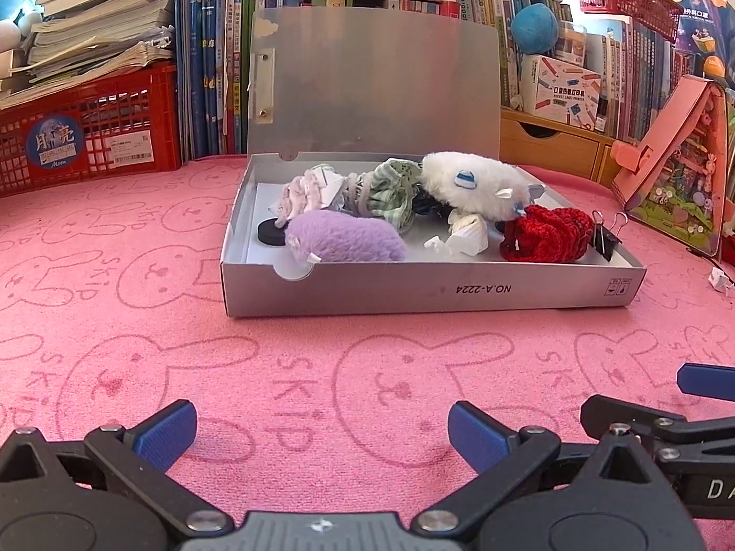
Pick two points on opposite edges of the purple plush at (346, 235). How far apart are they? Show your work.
Physical span ≈ 7.0 cm
Opposite edges: (286, 235), (399, 235)
Span in the image = 399 − 286 = 113 px
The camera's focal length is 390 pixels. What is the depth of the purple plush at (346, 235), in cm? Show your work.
Distance = focal length × physical span ÷ span in the image = 390 × 7.0 ÷ 113 = 24.2 cm
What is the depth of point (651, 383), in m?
0.178
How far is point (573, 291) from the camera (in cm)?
21.6
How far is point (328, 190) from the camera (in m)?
0.270
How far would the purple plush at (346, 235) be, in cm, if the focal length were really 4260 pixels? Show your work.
Distance = focal length × physical span ÷ span in the image = 4260 × 7.0 ÷ 113 = 263.9 cm
